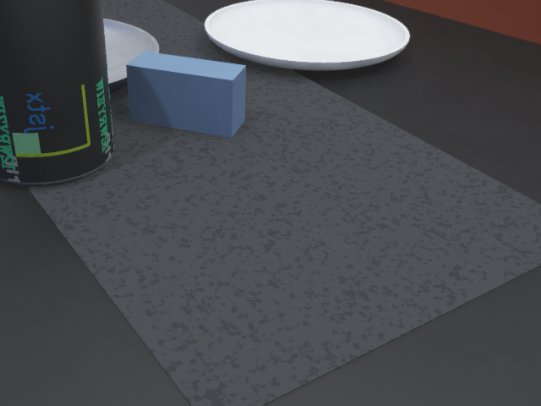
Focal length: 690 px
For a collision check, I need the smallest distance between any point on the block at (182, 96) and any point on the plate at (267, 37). 7.8 cm.
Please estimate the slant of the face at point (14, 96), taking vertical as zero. 0 degrees.
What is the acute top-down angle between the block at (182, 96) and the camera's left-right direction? 15 degrees.
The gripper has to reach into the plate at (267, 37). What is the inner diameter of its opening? 16.4 cm.
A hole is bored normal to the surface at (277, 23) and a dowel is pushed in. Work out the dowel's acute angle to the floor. 90 degrees.
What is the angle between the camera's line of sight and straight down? 58 degrees.
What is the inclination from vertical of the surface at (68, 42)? 0 degrees.
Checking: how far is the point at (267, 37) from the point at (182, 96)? 18.5 cm.
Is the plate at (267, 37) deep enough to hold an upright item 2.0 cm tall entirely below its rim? No.
